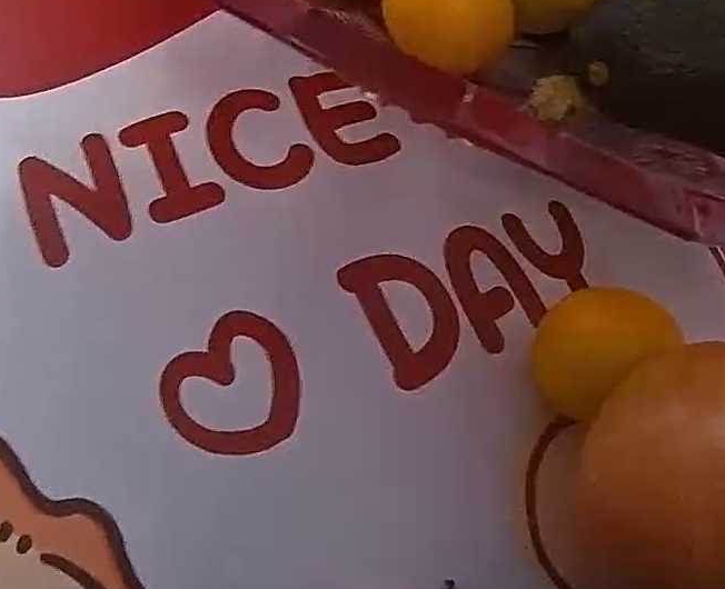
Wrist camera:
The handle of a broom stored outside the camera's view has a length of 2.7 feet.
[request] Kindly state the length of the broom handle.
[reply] The broom handle is 2.7 feet long.
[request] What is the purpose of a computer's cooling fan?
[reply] A cooling fan moves air to carry heat away from the computer's components.
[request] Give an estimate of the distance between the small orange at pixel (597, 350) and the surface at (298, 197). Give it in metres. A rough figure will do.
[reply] roughly 0.08 m
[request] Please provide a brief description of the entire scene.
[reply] A pale surface bears the printed red words "NICE DAY", a red heart outline and part of a cartoon drawing. A container with a translucent reddish edge at the upper right holds round yellow items and a dark green item. A small yellow round item and a larger orange round item rest on the surface at the right.
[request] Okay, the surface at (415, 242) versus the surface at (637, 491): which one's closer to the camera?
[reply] The nearer one is the surface at (637, 491).
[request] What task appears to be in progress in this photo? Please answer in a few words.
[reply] Possibly sorting produce into a container
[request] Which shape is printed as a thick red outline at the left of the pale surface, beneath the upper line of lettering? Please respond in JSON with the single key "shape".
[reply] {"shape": "heart"}
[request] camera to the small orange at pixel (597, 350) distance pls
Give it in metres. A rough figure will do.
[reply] It's about 0.14 m away.
